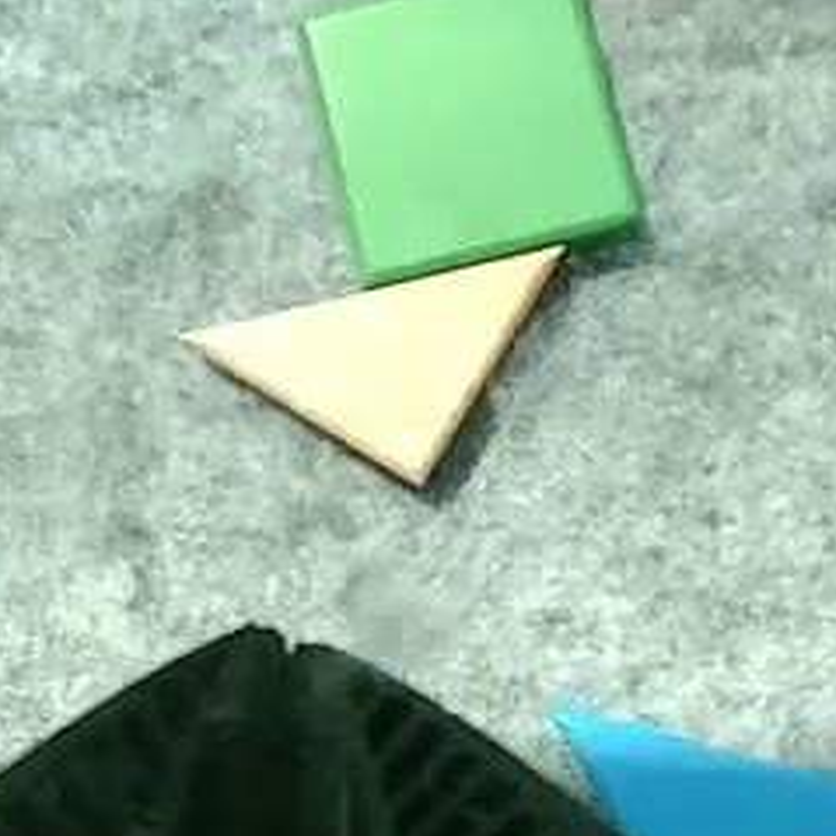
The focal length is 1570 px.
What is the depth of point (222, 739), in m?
0.112
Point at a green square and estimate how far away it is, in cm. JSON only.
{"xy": [470, 117], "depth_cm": 19.4}
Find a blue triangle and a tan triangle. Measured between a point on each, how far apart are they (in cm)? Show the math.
Blue triangle: pixel (732, 823), depth ≈ 18.9 cm
Tan triangle: pixel (390, 362), depth ≈ 19.2 cm
Difference across the image ≈ 6.9 cm
Depth difference = 19.2 - 18.9 = 0.3 cm
Distance = √(difference across the image² + depth difference²) = √(6.9² + 0.3²) = 6.9 cm
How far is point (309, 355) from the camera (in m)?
0.192
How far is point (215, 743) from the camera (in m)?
0.112
